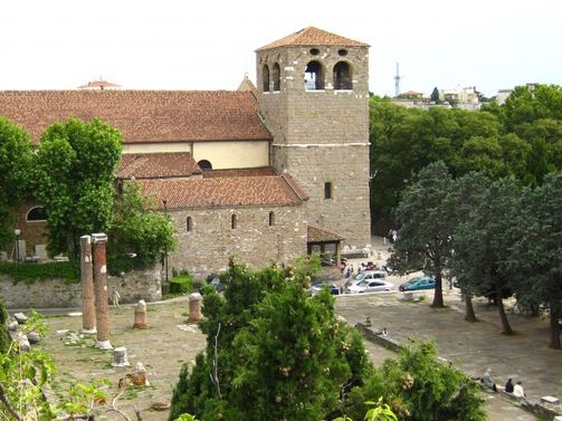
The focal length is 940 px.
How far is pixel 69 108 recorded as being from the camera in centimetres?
4645

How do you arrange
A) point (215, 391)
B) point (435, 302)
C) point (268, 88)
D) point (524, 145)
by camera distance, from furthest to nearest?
point (524, 145) > point (268, 88) > point (435, 302) > point (215, 391)

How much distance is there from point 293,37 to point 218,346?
30066 millimetres

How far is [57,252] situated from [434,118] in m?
28.2

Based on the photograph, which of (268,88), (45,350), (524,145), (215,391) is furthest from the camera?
(524,145)

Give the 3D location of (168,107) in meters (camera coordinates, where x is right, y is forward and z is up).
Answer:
(-5.86, 48.62, 5.33)

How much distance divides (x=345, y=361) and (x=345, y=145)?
31.8 meters

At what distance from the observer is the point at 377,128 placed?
62.8m

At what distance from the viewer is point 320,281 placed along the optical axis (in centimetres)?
4443

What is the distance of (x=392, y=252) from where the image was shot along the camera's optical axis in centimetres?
4054

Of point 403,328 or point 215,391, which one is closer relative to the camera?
point 215,391

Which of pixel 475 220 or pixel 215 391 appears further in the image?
pixel 475 220

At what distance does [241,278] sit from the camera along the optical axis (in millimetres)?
22343

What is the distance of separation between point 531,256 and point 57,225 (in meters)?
19.3

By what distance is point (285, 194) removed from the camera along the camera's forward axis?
1753 inches

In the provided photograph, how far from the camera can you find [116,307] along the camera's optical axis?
3984 centimetres

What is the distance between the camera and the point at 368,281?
43.7 metres

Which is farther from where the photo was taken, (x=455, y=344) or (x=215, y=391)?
(x=455, y=344)

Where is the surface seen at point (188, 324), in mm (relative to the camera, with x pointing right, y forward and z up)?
(-3637, 36766, -4469)

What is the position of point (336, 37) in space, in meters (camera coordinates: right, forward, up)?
(2.92, 49.24, 9.06)

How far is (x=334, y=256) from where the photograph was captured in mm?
46140

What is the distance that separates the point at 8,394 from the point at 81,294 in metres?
31.0

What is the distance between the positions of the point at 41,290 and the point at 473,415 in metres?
25.2
